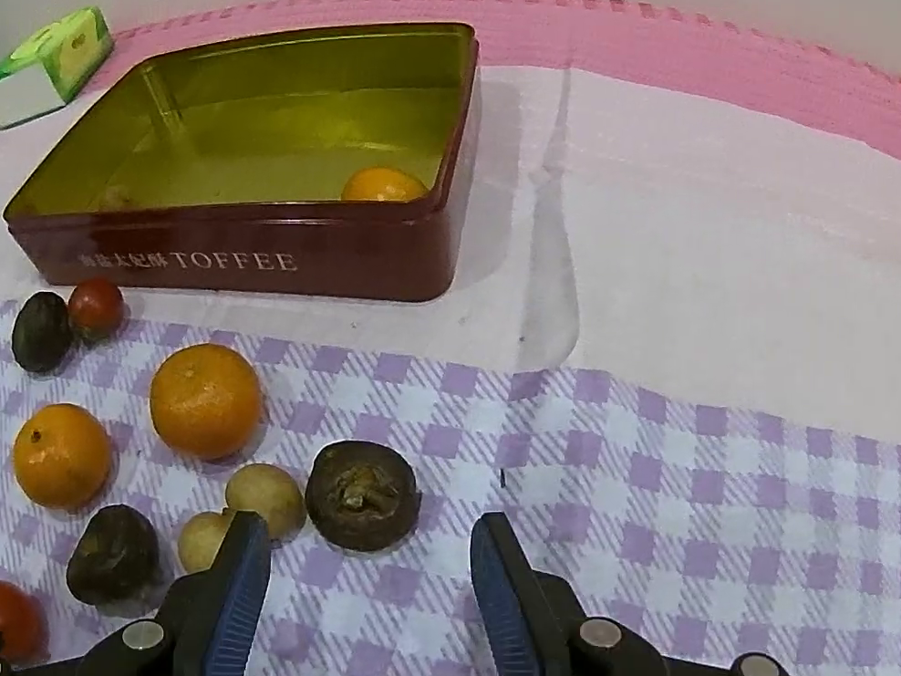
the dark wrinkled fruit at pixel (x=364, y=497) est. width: 0.035 meters
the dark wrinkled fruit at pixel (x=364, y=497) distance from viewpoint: 0.166 meters
